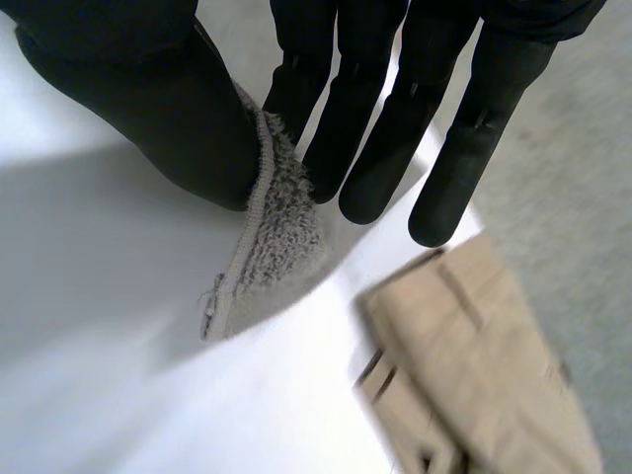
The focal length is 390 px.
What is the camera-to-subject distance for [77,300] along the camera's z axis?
0.141 meters

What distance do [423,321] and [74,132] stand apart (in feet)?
0.681

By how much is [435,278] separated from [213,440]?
172 millimetres

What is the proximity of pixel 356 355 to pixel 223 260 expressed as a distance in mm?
111

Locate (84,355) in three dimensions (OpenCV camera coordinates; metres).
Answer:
(-0.081, 0.043, 0.136)

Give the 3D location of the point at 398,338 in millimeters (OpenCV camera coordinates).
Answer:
(51, 63, 233)

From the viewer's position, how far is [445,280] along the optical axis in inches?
10.75

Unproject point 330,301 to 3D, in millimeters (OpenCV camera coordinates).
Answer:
(11, 44, 250)

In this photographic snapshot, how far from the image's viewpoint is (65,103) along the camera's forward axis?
6.43 inches

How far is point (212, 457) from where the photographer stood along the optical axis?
0.518 ft

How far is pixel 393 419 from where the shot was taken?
0.229m

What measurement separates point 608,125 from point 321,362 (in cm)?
50.1

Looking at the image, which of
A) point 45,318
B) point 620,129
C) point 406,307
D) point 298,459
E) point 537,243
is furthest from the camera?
point 537,243

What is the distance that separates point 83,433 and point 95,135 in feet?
0.386

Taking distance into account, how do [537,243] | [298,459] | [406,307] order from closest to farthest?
[298,459] → [406,307] → [537,243]

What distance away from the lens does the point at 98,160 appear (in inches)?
6.53

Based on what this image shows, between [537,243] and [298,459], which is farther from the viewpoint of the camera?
[537,243]

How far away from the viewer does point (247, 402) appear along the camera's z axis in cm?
17.9

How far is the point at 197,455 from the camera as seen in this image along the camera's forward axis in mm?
154

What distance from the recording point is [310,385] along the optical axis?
0.211 m

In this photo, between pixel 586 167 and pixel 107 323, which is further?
pixel 586 167

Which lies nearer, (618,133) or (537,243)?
(618,133)

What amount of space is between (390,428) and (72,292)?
0.188m
